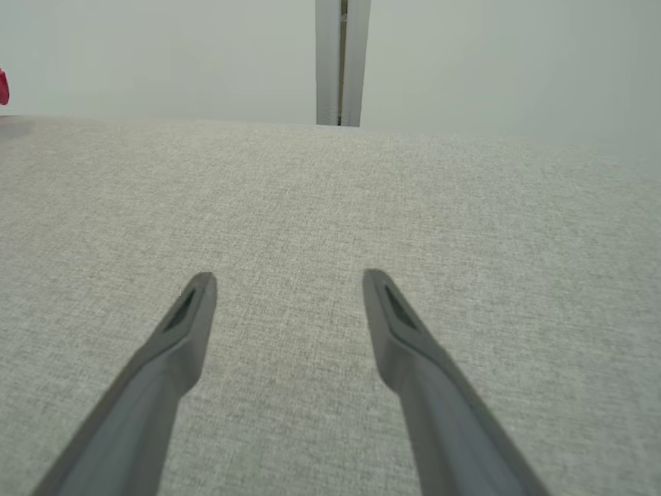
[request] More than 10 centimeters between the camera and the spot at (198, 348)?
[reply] no
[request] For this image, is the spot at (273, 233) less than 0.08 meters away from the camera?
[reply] no
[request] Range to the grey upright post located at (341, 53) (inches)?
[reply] 22.8 inches
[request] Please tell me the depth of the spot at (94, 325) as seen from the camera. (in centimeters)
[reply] 14.5 centimeters
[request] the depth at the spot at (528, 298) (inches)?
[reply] 6.6 inches
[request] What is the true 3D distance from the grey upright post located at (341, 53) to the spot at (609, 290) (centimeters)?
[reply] 52.6 centimeters
